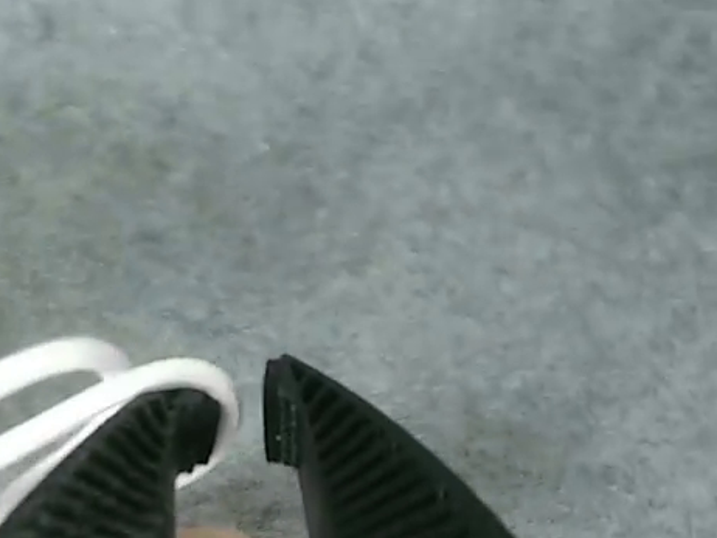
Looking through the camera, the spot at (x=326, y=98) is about 24.1 cm away.
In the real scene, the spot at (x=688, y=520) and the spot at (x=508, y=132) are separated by 17.0 cm, point to point.
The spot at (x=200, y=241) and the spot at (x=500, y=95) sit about 11.5 cm from each other.
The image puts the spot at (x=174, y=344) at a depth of 25.2 cm.
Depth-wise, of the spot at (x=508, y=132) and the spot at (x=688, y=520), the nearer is the spot at (x=508, y=132).
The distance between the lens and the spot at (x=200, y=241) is 24.6 cm.
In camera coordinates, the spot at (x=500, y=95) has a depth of 24.7 cm.
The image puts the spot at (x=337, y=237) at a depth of 25.1 cm.
